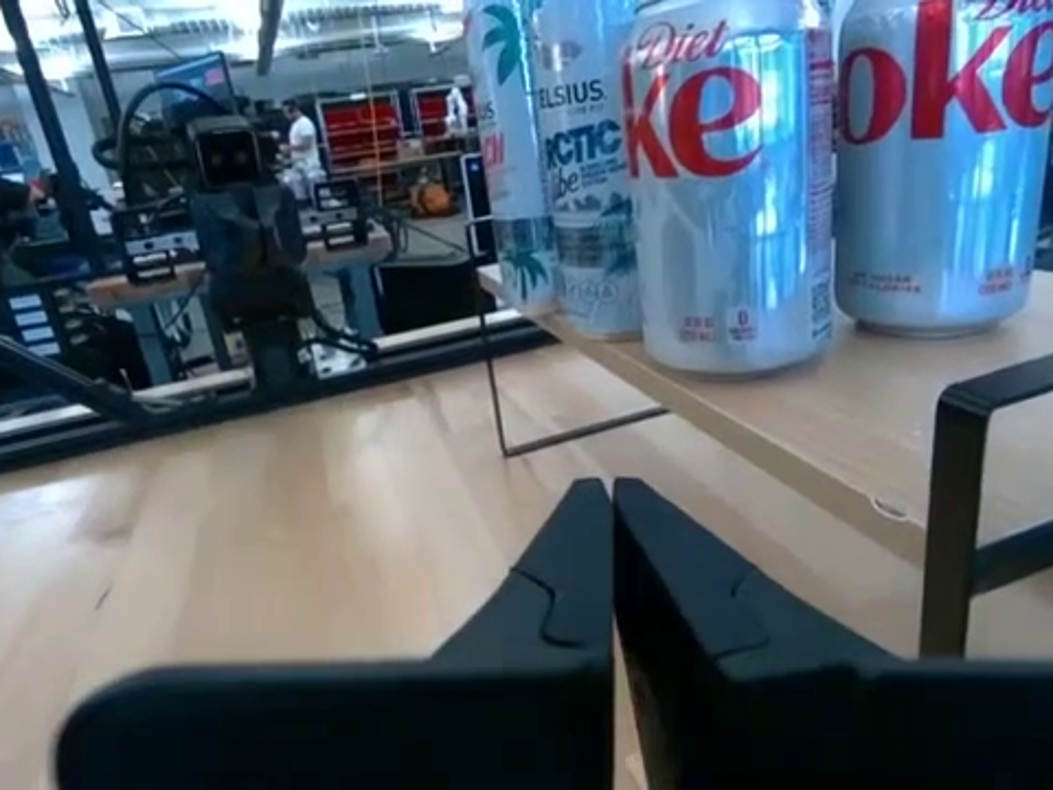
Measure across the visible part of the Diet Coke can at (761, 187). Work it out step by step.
Actual span ≈ 6.4 cm
Edge pixels: (632, 187), (832, 187)
Apparent span = 832 - 632 = 200 px
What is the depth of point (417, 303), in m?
3.133
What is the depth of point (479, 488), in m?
0.507
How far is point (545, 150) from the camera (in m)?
0.292
